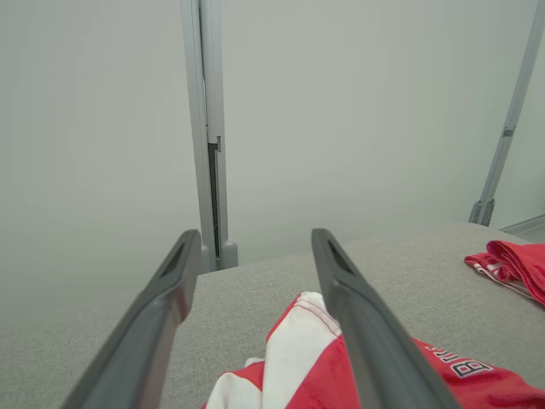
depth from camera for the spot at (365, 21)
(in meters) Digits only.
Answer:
0.665
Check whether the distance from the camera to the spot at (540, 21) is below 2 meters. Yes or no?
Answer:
Yes.
